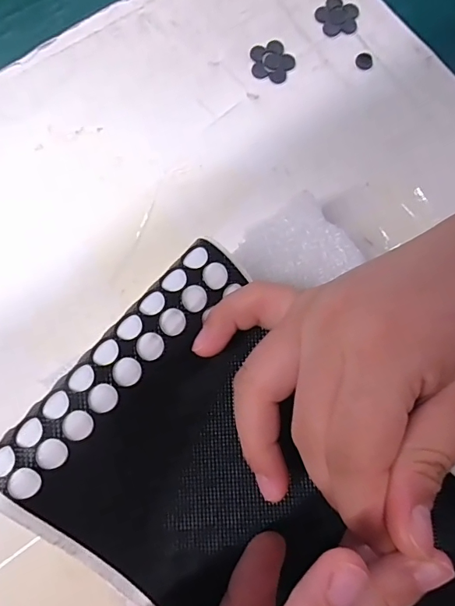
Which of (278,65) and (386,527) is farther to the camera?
(278,65)

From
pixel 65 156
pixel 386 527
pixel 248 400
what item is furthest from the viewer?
pixel 65 156

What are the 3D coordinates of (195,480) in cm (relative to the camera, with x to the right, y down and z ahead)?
(-1.2, 6.8, 17.4)

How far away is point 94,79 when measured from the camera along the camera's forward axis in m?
0.263

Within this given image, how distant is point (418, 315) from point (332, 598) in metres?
0.076

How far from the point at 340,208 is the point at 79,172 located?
145 mm

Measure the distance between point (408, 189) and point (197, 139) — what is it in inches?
4.83

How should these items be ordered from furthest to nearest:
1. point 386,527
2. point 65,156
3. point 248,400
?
point 65,156 → point 248,400 → point 386,527

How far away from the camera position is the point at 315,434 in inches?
5.53

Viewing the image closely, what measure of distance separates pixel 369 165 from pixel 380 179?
0.035 ft

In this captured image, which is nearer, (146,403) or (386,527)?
(386,527)

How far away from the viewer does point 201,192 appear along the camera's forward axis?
25.0 centimetres

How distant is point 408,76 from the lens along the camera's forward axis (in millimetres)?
273

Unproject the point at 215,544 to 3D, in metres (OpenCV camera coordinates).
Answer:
(-0.005, 0.092, 0.173)

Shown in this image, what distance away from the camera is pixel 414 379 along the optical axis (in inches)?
5.05

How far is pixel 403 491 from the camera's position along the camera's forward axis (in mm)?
131

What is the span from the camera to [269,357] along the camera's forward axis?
15.6 centimetres

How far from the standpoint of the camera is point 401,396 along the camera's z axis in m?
0.129

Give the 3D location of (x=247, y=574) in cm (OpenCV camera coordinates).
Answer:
(0.7, 9.7, 16.2)

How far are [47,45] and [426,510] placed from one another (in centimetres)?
29.8

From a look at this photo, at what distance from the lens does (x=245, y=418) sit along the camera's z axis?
15.8 cm

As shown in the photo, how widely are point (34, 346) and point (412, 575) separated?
18.6cm

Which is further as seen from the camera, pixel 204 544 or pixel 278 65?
pixel 278 65
